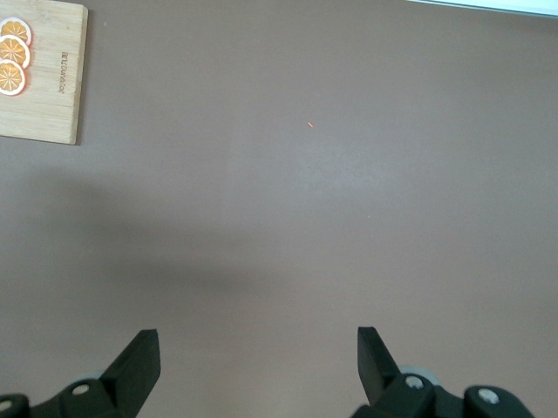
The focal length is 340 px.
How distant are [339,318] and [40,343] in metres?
0.548

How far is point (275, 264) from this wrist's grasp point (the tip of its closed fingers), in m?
0.441

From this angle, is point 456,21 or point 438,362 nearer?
point 456,21

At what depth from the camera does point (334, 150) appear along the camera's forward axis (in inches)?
23.24

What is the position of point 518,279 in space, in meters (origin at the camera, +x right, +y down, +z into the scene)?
(0.430, 0.125, 0.606)

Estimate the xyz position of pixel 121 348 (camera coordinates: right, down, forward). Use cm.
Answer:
(-29.2, 25.4, 61.3)

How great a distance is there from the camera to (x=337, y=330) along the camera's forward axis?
0.612 meters

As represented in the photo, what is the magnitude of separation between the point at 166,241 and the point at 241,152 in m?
0.207

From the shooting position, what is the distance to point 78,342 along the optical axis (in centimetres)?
61.2

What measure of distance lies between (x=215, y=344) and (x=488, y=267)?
51.4 cm

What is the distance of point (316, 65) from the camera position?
1.904 ft

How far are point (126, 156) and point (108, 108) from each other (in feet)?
0.290

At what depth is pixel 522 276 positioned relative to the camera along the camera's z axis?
60.6 cm

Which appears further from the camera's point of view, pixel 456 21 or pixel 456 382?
pixel 456 382

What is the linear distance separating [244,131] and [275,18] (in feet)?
0.653

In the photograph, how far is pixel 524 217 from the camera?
1.964 ft

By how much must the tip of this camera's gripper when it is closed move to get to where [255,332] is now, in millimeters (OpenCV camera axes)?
(-35, 162, 448)

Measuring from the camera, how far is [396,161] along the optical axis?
592 millimetres

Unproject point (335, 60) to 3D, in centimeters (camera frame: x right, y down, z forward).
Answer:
(9.3, -25.9, 58.0)

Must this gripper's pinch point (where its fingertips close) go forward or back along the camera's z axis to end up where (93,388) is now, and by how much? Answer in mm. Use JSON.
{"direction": "back", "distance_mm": 60}

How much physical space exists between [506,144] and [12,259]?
905 mm

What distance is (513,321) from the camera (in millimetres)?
611

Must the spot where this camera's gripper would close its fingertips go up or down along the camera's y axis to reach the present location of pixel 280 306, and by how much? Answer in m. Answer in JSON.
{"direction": "down", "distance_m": 0.113}

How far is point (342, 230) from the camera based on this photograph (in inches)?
23.61
